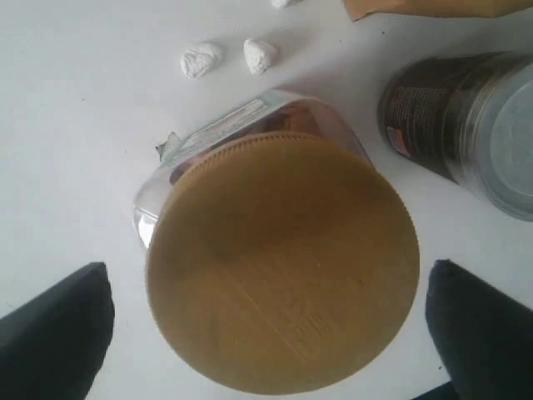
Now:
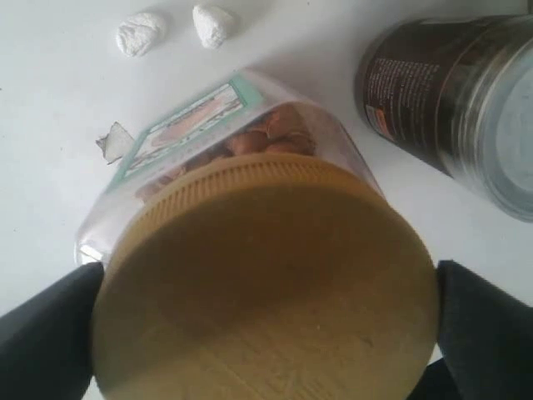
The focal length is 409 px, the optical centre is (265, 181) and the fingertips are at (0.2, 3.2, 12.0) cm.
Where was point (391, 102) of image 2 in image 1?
[408, 122]
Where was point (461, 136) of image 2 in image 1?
[461, 145]
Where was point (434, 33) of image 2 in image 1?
[444, 66]
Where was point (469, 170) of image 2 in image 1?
[468, 172]
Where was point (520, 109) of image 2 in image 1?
[512, 123]
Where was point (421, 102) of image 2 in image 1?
[431, 120]
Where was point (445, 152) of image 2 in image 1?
[449, 159]
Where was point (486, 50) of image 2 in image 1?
[482, 75]
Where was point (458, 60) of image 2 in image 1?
[461, 85]
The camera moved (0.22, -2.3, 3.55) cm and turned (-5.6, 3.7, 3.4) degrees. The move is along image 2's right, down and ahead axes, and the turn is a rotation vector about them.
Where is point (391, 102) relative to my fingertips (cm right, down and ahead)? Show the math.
In image 1: (408, 122)
Lens distortion: small
Without the rotation = (408, 122) rotated by (5.6, -3.7, -3.4) degrees = (377, 74)
Parallax in y = 74 - 102 = -28 px
Pixels from centre = 74 - 181 = -107 px
Depth = (focal length × move down - pixels from centre × move ahead) / parallax = (409 × (-2.3) - (-107) × 3.55) / (-28) = (-940.7 - (-379.85)) / (-28) = -560.85 / (-28) = 20.0 cm
Right of the camera = (x - centre x) × depth / focal length = (391 - 265) × 20.0 / 409 = 6.2 cm
Down from the camera = (y - centre y) × depth / focal length = (102 - 181) × 20.0 / 409 = -3.9 cm
Offset = (right, down, depth) - fingertips = (6.2, -3.9, 20.0) - (0.2, 3.2, 12.0) = (6.0, -7.1, 8.0) cm
Between the fingers? no
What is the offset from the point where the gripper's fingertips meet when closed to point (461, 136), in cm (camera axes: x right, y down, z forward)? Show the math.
In image 1: (461, 145)
Lens distortion: small
Without the rotation = (461, 145) rotated by (5.6, -3.7, -3.4) degrees = (428, 95)
Parallax in y = 95 - 136 = -41 px
Pixels from centre = 95 - 181 = -86 px
Depth = (focal length × move down - pixels from centre × move ahead) / parallax = (409 × (-2.3) - (-86) × 3.55) / (-41) = (-940.7 - (-305.3)) / (-41) = -635.4 / (-41) = 15.5 cm
Right of the camera = (x - centre x) × depth / focal length = (461 - 265) × 15.5 / 409 = 7.4 cm
Down from the camera = (y - centre y) × depth / focal length = (136 - 181) × 15.5 / 409 = -1.7 cm
Offset = (right, down, depth) - fingertips = (7.4, -1.7, 15.5) - (0.2, 3.2, 12.0) = (7.2, -4.9, 3.5) cm
Between the fingers? no
